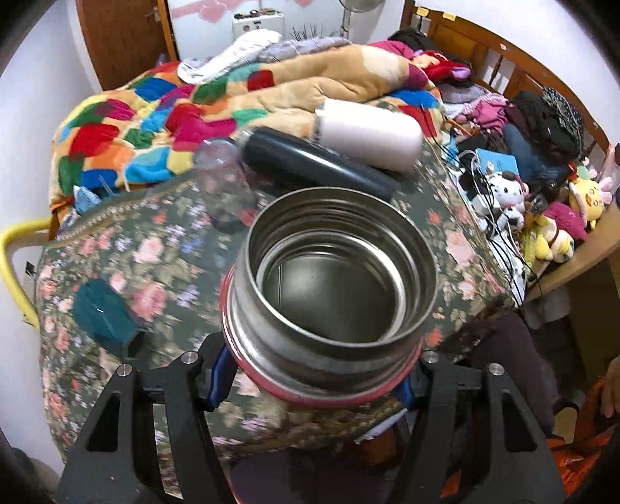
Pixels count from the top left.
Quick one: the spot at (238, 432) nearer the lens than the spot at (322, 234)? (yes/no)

No

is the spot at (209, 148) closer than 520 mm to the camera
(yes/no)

Yes

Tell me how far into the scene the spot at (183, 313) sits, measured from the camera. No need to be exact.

231 mm

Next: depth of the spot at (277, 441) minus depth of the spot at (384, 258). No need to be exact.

184 mm

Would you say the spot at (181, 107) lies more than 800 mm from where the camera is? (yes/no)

No

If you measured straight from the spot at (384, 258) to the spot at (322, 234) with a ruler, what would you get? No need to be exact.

29 mm

